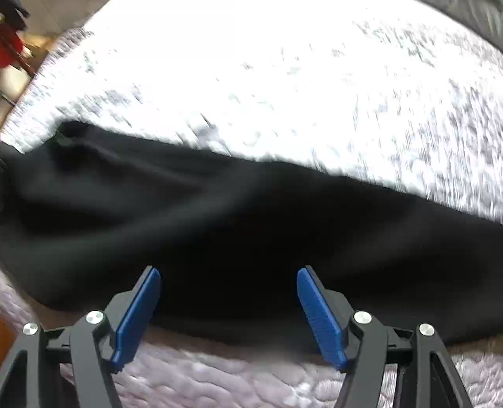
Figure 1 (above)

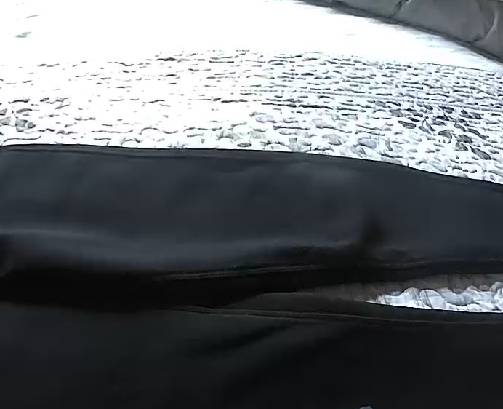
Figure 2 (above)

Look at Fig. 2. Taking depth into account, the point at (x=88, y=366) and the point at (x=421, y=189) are 35.5 cm apart.
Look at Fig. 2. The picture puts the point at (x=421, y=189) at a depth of 44.1 cm.
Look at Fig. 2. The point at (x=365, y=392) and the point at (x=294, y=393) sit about 5.2 cm from each other.
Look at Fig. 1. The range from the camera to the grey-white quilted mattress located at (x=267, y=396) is 14.1 cm.
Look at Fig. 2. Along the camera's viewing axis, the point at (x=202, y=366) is 27.4 cm out.
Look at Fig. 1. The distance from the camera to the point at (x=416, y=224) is 16.7 cm.
